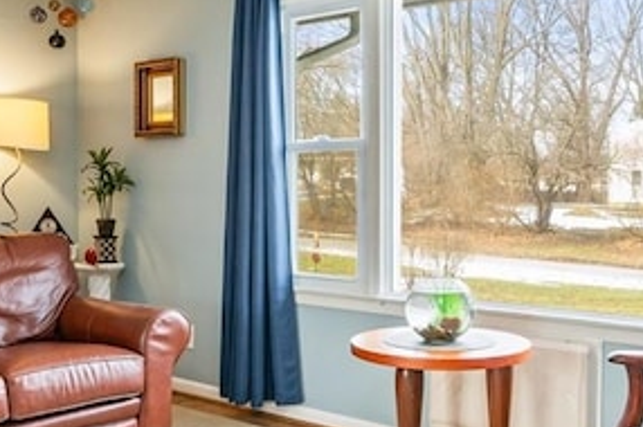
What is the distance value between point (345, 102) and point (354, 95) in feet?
0.20

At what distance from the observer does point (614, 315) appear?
331cm

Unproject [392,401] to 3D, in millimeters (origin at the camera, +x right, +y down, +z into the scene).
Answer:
(318, 836, 3864)

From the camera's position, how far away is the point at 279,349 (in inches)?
165

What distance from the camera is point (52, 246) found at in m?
4.03

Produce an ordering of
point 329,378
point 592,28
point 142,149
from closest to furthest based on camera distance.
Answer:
point 592,28 < point 329,378 < point 142,149

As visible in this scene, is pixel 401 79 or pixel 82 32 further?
pixel 82 32

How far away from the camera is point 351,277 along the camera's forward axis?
4123 millimetres

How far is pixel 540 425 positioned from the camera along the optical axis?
3.34 meters

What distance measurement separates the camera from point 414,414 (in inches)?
112

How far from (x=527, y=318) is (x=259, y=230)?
139 cm

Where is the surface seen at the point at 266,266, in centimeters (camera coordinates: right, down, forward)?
(-26, 25, 418)

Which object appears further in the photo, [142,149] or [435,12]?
[142,149]

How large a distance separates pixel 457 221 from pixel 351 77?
0.88m

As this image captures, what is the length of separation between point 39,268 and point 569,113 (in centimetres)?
236

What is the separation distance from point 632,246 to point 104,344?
214 cm

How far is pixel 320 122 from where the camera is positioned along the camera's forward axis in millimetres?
4290

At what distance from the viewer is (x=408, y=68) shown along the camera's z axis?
13.0 ft

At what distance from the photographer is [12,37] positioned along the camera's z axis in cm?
518

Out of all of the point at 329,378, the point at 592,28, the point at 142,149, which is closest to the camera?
the point at 592,28

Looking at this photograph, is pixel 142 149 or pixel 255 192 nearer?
pixel 255 192

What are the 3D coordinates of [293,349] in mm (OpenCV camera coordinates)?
(-131, 655, 4199)

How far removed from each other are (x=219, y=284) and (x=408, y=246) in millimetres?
1176
